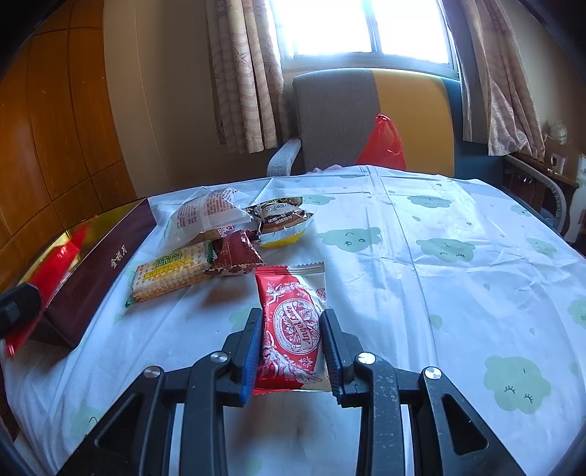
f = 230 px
How far is pixel column 247, row 278 away from pixel column 354, row 354, in millimeters? No need to be exact. -> 133mm
Of the two, pixel column 228, row 120 and pixel column 351, row 330, which is closest to the camera? -> pixel column 351, row 330
What is the Euclidean distance between pixel column 296, row 422 and pixel column 157, row 377, in millimeters? No need to be exact. -> 73mm
Taking depth into account, what's the distance between pixel column 228, row 120 and pixel column 351, row 330, in millimeters? No need to be exact. -> 1147mm
What distance is pixel column 296, row 422 from the camera at, in millimeters? No need to be exact. -> 93mm
What's the distance from my viewpoint to pixel column 247, row 278, in millimeters? No need to be exact. -> 195mm
the camera and pixel column 354, row 354 less than 100mm apart? Yes or no? -> yes
What is the depth value of pixel column 157, row 377, in millimeters? No need to be exact. -> 60mm
